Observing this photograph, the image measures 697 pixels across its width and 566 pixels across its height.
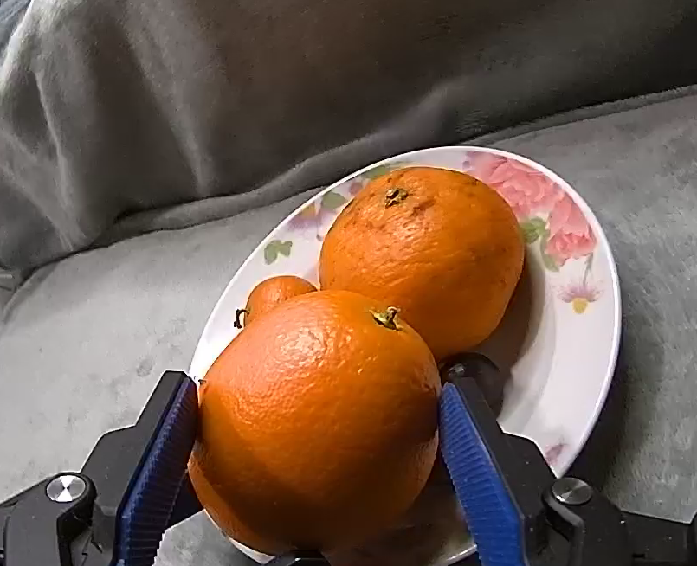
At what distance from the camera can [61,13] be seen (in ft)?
0.847

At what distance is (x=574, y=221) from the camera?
0.169m

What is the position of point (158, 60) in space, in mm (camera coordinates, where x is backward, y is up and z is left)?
(-280, 131, 111)

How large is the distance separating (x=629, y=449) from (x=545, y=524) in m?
0.088

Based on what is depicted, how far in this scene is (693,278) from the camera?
0.520 feet

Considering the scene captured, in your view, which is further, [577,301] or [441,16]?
[441,16]

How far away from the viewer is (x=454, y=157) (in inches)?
8.60

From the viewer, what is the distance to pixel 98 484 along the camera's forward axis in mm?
78

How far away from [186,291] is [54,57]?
178 millimetres

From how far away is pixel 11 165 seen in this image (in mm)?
399

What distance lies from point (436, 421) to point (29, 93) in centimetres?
34.7

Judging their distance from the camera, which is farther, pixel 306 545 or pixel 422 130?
pixel 422 130

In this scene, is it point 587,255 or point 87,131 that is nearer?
point 587,255

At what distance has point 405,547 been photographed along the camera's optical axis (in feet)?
0.459

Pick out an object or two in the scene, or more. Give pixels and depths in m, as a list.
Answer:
- plate (586, 328): 0.149 m

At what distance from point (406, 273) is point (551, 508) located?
0.313 feet

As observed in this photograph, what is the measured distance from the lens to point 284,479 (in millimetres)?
108

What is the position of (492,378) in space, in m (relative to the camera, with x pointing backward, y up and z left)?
(-0.173, -0.032, -0.048)
